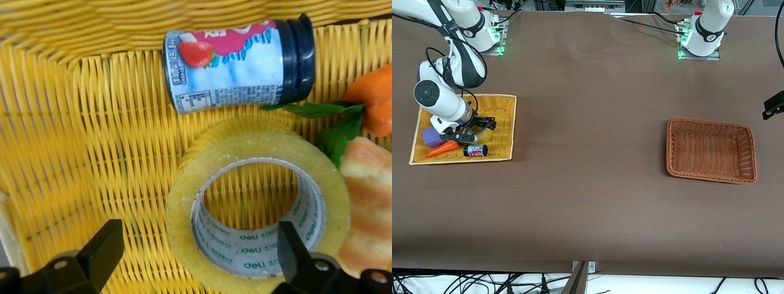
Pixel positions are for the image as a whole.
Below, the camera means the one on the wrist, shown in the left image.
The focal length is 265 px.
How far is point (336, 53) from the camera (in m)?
0.180
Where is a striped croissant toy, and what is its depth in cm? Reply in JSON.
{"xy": [378, 205], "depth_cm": 17.4}
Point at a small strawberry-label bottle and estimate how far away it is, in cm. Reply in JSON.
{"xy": [236, 65], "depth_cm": 13.7}
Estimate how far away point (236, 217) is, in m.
0.215
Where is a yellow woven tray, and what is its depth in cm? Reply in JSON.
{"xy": [102, 7], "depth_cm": 13.2}
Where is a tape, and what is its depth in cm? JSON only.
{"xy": [236, 145], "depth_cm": 15.0}
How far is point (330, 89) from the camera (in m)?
0.185
